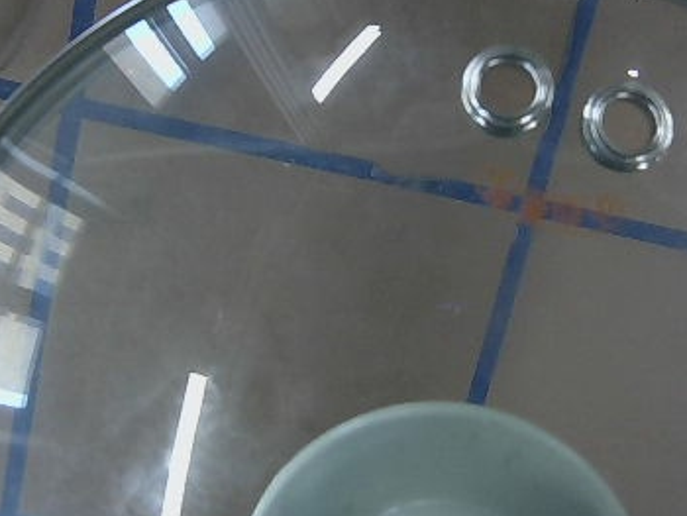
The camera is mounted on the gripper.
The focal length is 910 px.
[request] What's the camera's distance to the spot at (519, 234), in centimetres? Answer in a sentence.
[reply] From the viewpoint of this photo, the spot at (519, 234) is 43.9 cm away.
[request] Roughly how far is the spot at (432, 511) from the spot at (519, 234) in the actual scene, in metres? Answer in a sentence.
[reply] The actual distance between the spot at (432, 511) and the spot at (519, 234) is close to 0.306 m.
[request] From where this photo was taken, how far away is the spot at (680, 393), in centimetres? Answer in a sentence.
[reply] From the viewpoint of this photo, the spot at (680, 393) is 43.3 cm away.
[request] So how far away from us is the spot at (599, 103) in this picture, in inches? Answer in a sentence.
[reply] The distance between the lens and the spot at (599, 103) is 11.3 in.
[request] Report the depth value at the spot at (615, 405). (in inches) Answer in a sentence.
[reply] The spot at (615, 405) sits 17.8 in from the camera.
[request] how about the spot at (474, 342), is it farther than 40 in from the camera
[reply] No
